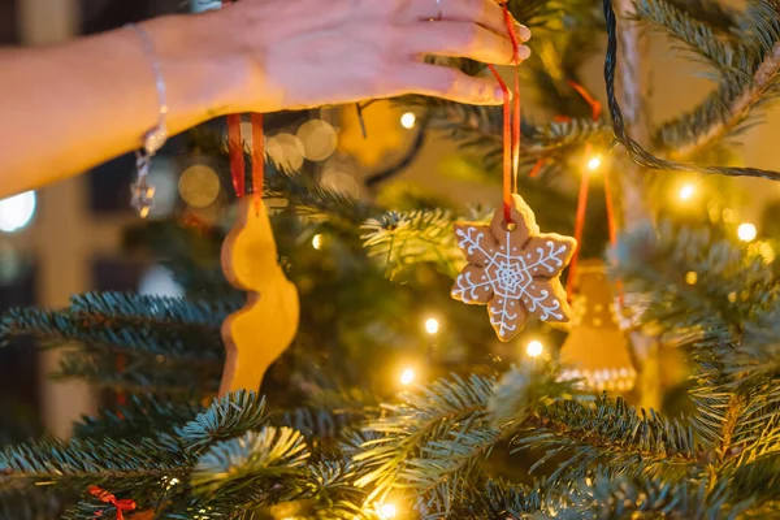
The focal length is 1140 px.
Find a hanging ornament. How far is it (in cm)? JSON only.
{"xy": [514, 243], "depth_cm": 60.5}
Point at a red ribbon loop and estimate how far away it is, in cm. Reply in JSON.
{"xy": [584, 194], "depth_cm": 69.5}
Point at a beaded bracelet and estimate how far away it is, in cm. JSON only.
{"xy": [151, 138], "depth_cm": 57.5}
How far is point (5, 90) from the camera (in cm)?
54.5
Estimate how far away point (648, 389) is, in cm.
71.3
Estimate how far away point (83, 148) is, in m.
0.563
